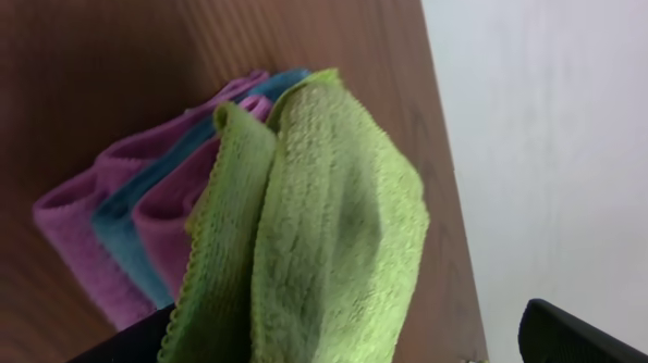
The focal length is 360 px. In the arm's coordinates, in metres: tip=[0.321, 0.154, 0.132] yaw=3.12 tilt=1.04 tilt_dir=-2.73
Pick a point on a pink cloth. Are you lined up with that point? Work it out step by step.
Pink cloth: at (63, 208)
Going straight down, the gripper lands at: (158, 262)
Gap right in the picture ≈ -0.022 m
Gap up in the picture ≈ 0.023 m
Picture right, in the arm's axes = (cos(yaw), sin(yaw)) = (cos(3.12), sin(3.12)) = (-1.000, 0.022)
Picture up, in the arm's axes = (-sin(yaw), cos(yaw)) = (-0.022, -1.000)
Move = gap right · picture right + gap up · picture up = -0.022 · (-1.000, 0.022) + 0.023 · (-0.022, -1.000) = (0.021, -0.023) m
Goal = tip + move = (0.321, 0.154) + (0.021, -0.023) = (0.342, 0.131) m
Length of the move = √(0.021² + (-0.023)²) = 0.031 m
Lined up (within 0.02 m)? 0.031 ≥ 0.02, so no
